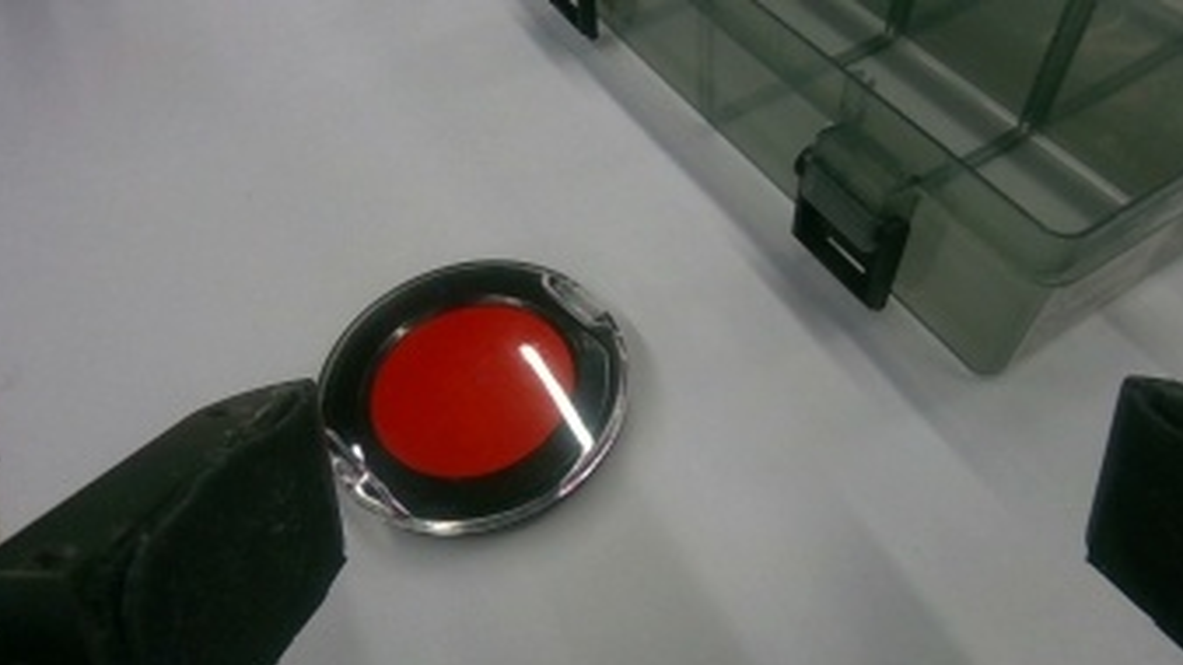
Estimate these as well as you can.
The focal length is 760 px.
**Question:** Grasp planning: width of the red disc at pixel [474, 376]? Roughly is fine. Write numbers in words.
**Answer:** Four centimetres

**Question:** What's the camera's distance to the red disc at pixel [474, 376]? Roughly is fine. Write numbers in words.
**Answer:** Fifteen centimetres

